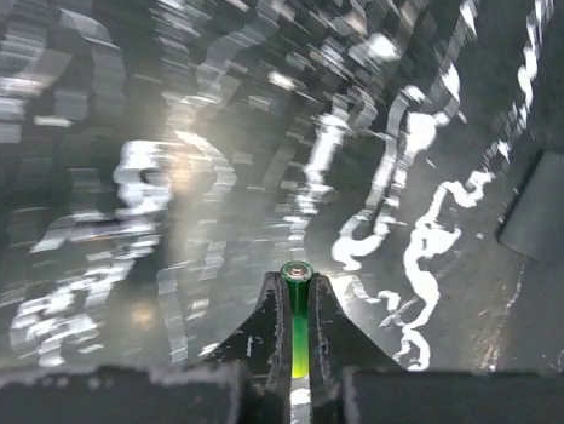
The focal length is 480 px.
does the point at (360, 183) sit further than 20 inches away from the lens no
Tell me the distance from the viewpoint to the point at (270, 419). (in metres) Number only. 0.047
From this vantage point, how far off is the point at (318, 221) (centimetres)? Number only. 27.1
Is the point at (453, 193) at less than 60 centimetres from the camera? yes
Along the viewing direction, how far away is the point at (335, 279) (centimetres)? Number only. 27.6
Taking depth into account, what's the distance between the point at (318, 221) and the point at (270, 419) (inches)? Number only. 8.9
